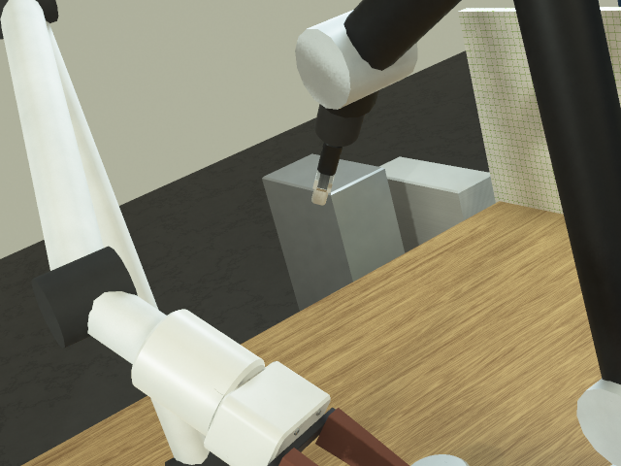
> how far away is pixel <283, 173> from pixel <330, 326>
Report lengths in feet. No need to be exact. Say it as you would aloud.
Two feet
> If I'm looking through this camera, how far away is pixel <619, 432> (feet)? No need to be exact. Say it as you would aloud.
Three feet
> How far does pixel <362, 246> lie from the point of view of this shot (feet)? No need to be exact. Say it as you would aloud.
Seven feet
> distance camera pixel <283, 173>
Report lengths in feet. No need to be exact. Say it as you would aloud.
Eight feet
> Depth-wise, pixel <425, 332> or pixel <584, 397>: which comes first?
Pixel <584, 397>
